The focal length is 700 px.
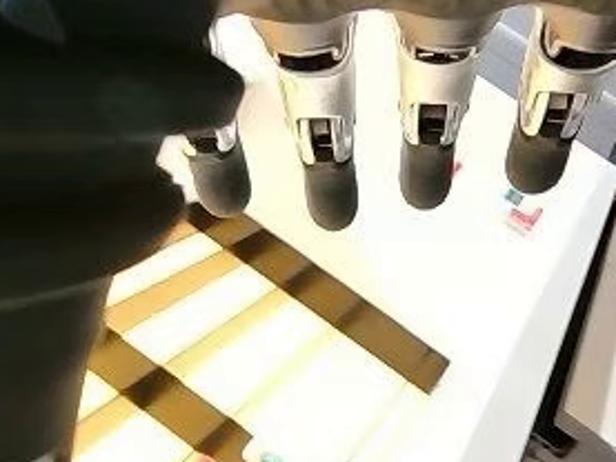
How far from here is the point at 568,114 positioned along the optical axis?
15.4 cm

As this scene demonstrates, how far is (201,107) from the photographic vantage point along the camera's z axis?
70 millimetres

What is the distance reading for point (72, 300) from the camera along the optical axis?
6.4 centimetres

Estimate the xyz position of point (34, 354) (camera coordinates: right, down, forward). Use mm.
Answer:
(-24, 11, 62)

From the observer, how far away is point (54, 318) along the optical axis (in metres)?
0.06

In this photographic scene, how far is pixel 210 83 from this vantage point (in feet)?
0.23

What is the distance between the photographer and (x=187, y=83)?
0.07 metres

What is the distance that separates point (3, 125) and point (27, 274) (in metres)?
0.01

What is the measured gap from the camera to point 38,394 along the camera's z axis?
0.206ft

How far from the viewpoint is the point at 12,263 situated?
0.06m

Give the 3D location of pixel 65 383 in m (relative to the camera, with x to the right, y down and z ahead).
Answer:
(-0.023, 0.014, 0.066)

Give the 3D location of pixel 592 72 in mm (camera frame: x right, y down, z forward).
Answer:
(53, -28, 137)

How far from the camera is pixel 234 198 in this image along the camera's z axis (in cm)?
19.9

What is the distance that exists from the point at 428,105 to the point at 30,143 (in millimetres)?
127
